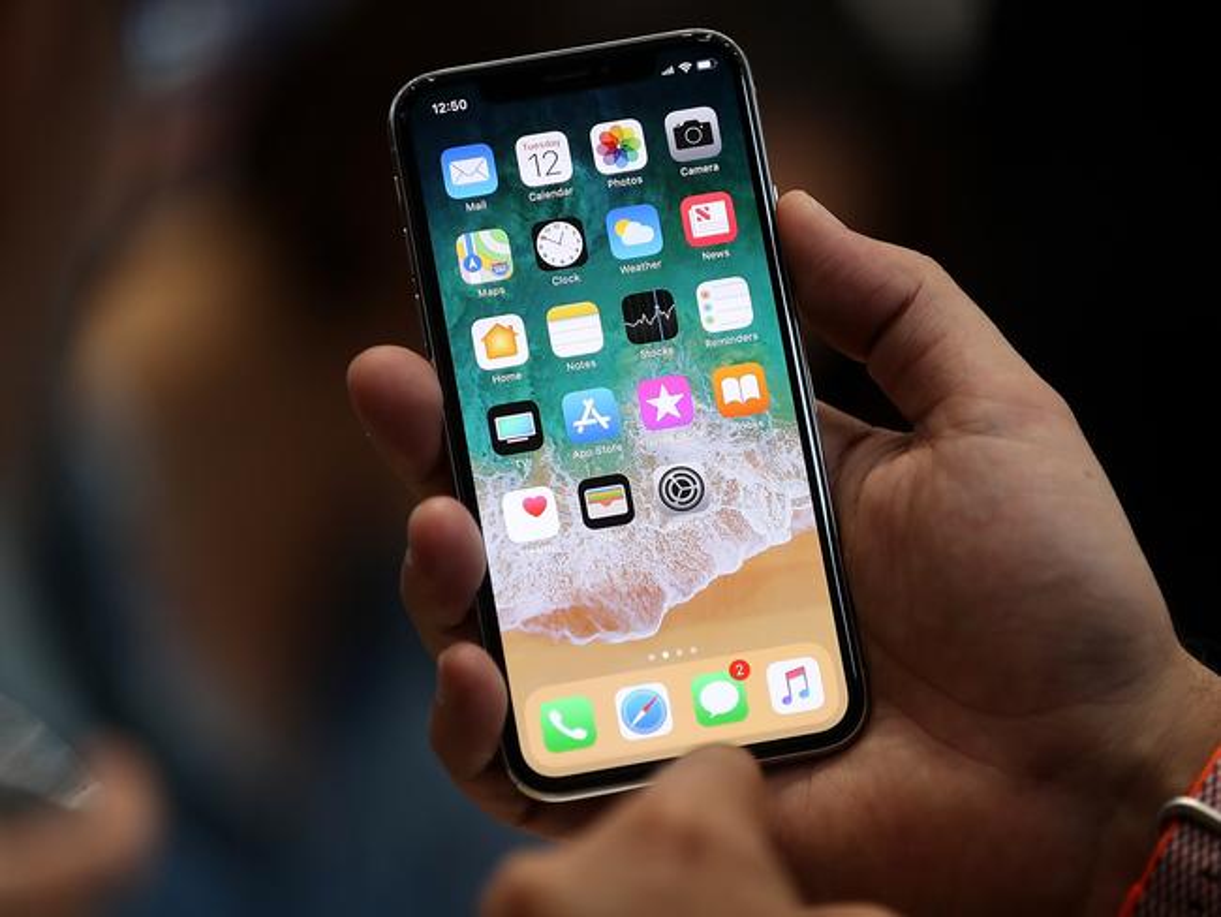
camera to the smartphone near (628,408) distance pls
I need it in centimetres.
40.2 cm
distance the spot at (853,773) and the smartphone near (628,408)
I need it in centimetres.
8.3 cm
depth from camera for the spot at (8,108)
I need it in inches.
20.6 in
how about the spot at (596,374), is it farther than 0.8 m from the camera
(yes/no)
No
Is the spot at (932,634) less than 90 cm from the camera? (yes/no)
Yes
